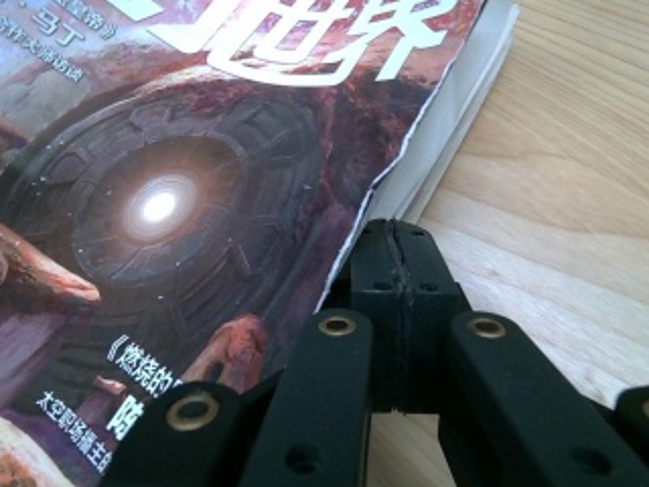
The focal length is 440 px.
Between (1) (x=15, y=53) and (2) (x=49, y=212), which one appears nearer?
(2) (x=49, y=212)

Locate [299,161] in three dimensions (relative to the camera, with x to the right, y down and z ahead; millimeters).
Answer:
(-5, -18, 99)

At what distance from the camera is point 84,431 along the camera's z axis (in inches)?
3.45

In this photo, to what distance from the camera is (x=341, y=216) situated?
0.09 m

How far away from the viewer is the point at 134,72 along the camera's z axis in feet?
0.43

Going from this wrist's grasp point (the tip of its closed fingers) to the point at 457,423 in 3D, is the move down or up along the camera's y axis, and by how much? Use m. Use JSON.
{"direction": "down", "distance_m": 0.023}

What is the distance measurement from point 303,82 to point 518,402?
88 mm

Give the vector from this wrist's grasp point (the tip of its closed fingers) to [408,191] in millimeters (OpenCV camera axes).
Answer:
(6, -20, 1)

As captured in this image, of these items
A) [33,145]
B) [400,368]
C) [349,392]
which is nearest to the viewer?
[349,392]

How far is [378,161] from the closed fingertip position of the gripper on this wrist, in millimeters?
31

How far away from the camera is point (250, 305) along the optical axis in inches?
3.55

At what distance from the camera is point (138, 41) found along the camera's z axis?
0.14 meters

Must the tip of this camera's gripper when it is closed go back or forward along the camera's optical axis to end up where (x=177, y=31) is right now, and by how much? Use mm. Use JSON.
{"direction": "forward", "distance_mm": 26}

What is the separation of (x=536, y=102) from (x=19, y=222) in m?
0.15

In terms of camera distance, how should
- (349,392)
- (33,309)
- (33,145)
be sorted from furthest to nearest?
(33,145)
(33,309)
(349,392)

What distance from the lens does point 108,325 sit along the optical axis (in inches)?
3.79

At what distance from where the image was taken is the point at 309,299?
0.284 feet

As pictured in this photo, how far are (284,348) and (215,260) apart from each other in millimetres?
26

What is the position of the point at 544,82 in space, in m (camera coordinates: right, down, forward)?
(0.070, -0.051, 0.136)

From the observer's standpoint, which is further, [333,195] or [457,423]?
[333,195]

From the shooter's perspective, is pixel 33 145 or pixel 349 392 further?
pixel 33 145

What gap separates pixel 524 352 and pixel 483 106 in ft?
0.31

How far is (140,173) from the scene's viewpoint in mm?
112

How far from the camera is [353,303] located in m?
0.08

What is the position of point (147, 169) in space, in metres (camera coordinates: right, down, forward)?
(-0.044, -0.018, 0.112)

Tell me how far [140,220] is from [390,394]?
0.07 m

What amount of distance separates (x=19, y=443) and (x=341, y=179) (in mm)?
82
